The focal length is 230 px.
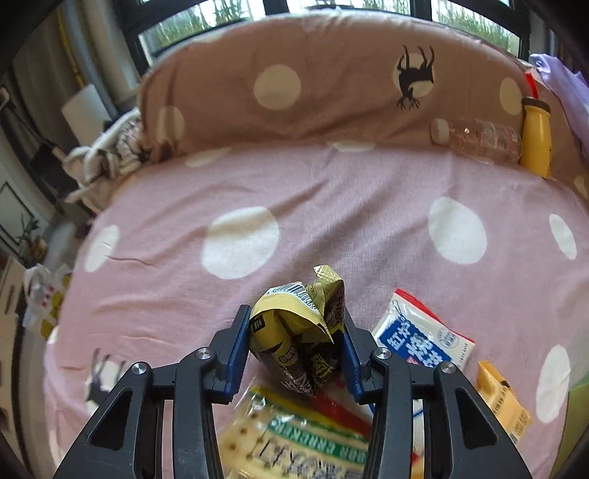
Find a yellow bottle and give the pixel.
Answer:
(537,140)

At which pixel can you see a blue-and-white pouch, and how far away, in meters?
(423, 335), 0.130 meters

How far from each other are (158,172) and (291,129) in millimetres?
217

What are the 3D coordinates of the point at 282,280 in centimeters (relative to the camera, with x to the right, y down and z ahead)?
(-0.7, 2.1, 16.7)

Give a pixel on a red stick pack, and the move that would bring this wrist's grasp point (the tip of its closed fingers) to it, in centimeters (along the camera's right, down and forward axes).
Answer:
(338,409), offset (2.5, 5.3, -2.4)

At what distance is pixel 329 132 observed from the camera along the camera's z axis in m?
0.284

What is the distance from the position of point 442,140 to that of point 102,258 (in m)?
0.473

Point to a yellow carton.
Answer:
(502,399)

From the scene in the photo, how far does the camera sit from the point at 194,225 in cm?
21.3

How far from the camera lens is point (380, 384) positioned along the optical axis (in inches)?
2.63

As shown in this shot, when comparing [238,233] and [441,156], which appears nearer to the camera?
[238,233]

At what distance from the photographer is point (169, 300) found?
171 millimetres

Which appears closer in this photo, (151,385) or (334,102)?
(151,385)

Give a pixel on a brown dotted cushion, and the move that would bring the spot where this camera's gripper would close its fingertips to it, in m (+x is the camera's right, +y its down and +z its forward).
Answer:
(331, 84), offset (0.051, -0.259, 0.109)

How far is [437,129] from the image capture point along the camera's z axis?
0.234 metres

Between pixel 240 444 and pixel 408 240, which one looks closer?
pixel 240 444

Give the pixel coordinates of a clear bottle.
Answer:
(479,138)

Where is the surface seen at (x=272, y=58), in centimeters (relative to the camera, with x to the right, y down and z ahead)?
(-2.7, -26.1, 22.2)

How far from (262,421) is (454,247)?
0.643 ft

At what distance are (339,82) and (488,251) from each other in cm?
26.6

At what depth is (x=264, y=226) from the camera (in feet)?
0.653

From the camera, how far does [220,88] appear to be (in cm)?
25.2

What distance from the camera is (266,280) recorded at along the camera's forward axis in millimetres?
168
